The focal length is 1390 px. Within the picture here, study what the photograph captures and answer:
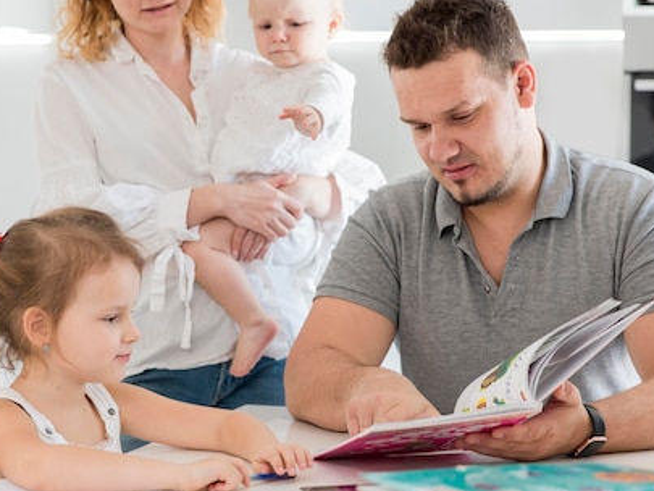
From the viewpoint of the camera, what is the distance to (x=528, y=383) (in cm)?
142

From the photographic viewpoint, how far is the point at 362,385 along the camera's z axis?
1.77 meters

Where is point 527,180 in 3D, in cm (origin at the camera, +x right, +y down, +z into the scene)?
(29, -10, 203)

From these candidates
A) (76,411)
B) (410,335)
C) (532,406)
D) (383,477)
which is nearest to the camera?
(383,477)

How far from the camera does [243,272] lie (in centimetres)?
237

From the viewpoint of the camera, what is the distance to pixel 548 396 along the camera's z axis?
1539mm

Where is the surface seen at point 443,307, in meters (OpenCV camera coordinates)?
(0.17, 0.09, 1.99)

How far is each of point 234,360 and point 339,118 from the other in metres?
0.51

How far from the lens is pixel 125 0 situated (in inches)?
92.3

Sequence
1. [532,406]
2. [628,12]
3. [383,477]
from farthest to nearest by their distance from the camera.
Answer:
[628,12] → [532,406] → [383,477]

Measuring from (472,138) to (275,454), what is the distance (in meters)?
0.64

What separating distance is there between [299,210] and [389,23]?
1005mm

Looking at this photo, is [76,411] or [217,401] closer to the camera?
[76,411]

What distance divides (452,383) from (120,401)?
501 millimetres

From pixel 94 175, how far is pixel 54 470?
3.20 feet

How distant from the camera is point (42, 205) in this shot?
2350 millimetres

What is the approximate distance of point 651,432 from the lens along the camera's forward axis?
5.48 ft

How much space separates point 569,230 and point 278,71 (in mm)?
772

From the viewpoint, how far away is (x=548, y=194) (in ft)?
6.56

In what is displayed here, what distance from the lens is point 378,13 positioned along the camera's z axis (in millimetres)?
3268

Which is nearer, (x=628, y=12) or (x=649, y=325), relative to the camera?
(x=649, y=325)

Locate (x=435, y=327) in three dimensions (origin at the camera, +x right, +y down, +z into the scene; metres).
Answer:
(0.15, 0.12, 1.99)

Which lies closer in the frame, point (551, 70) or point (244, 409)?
point (244, 409)
